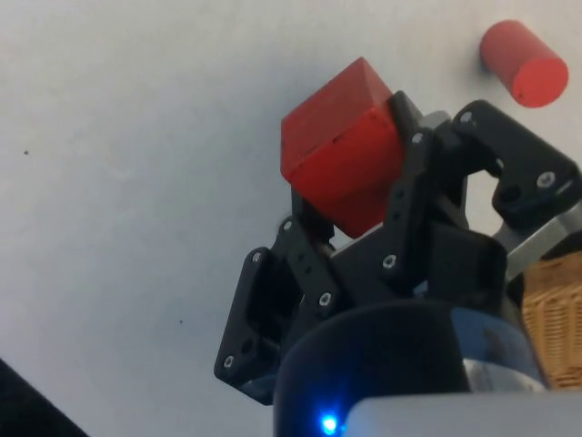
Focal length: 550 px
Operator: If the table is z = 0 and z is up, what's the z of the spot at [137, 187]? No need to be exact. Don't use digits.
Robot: zero centimetres
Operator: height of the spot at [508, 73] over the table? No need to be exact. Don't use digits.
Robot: five centimetres
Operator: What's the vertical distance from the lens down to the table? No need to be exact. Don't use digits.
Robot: thirty-three centimetres
